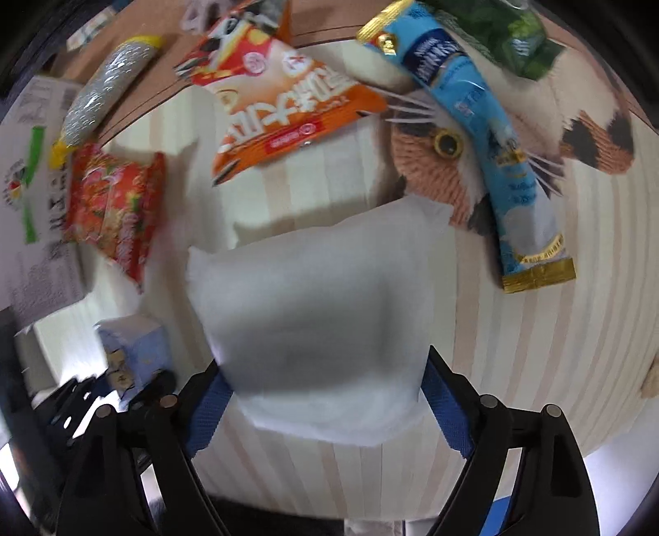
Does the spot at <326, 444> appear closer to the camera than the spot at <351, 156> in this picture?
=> No.
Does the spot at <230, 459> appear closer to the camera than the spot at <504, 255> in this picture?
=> No.
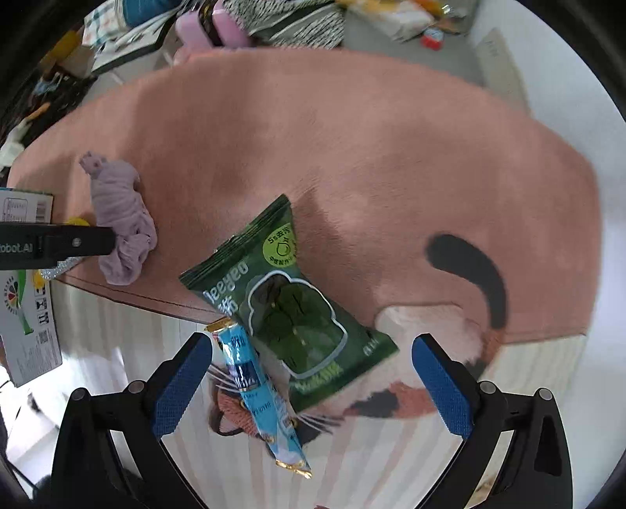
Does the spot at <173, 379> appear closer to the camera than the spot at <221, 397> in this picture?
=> Yes.
